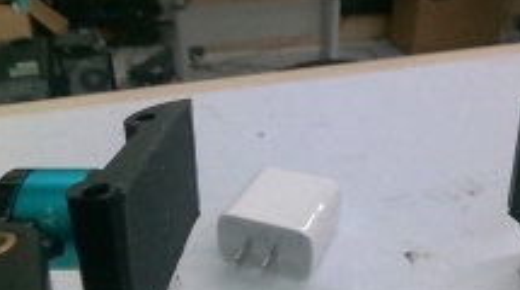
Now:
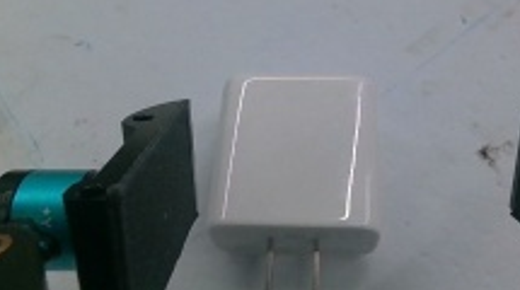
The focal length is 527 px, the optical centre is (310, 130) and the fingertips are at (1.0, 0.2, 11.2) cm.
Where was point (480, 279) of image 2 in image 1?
out of view
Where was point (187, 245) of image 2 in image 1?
[189, 244]
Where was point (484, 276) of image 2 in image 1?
out of view
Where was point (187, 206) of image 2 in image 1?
[189, 206]
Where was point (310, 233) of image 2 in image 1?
[275, 236]
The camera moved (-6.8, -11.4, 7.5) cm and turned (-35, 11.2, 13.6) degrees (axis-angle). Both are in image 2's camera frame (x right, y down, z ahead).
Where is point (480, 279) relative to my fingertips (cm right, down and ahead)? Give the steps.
In image 1: out of view, so can't triangulate
Depth by eye: about 15.8 cm
Right of the camera = (x - centre x) * depth / focal length = (480 - 310) * 15.8 / 527 = 5.1 cm
Down from the camera = (y - centre y) * depth / focal length = (279 - 130) * 15.8 / 527 = 4.5 cm
Offset = (right, down, depth) - fingertips = (5.1, 4.5, 15.8) - (1.0, 0.2, 11.2) = (4.1, 4.3, 4.6) cm
Between the fingers? no
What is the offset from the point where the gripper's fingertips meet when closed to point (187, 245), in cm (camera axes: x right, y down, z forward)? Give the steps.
In image 1: (189, 244)
Lens distortion: small
Without the rotation = (189, 244) rotated by (35, -11.2, -13.6) degrees = (57, -49)
Shift in y = -49 - 245 = -294 px
Pixels from centre = -49 - 130 = -179 px
Depth = (focal length * move down - pixels from centre * move ahead) / shift = (527 * (-11.4) - (-179) * 7.5) / (-294) = (-6007.8 - (-1342.5)) / (-294) = -4665.3 / (-294) = 15.9 cm
Right of the camera = (x - centre x) * depth / focal length = (187 - 310) * 15.9 / 527 = -3.7 cm
Down from the camera = (y - centre y) * depth / focal length = (245 - 130) * 15.9 / 527 = 3.5 cm
Offset = (right, down, depth) - fingertips = (-3.7, 3.5, 15.9) - (1.0, 0.2, 11.2) = (-4.7, 3.3, 4.7) cm
Between the fingers? no
